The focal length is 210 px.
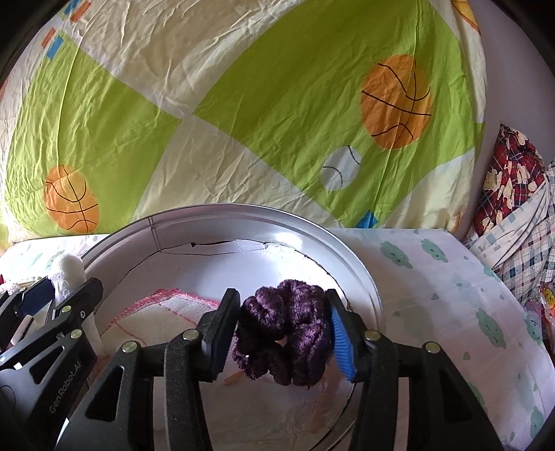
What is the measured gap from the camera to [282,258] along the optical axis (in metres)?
0.248

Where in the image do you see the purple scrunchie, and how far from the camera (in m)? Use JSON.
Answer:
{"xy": [284, 330], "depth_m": 0.097}

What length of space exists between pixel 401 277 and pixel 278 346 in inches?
8.45

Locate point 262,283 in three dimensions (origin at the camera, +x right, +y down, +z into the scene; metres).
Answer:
(-0.018, 0.048, 0.223)

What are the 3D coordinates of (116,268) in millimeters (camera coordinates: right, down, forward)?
(-191, 34, 193)

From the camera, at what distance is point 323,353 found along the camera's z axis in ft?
0.298

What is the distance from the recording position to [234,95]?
21.6cm

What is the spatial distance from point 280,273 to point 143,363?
18.2cm

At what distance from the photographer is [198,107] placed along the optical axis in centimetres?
21.2

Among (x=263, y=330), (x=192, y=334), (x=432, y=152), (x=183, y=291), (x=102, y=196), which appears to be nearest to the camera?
(x=192, y=334)

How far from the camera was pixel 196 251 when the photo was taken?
0.261 metres

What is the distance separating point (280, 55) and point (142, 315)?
0.315m

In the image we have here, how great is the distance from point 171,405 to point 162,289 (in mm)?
186

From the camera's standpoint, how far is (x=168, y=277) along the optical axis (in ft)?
0.728

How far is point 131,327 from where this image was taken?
0.130 meters

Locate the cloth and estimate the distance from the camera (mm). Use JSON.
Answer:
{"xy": [156, 312], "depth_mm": 151}

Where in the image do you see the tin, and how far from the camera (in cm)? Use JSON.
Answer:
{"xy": [347, 250], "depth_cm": 17.8}

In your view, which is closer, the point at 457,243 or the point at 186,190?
the point at 186,190

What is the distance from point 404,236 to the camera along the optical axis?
1.088 ft

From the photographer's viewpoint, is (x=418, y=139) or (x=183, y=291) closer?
(x=183, y=291)
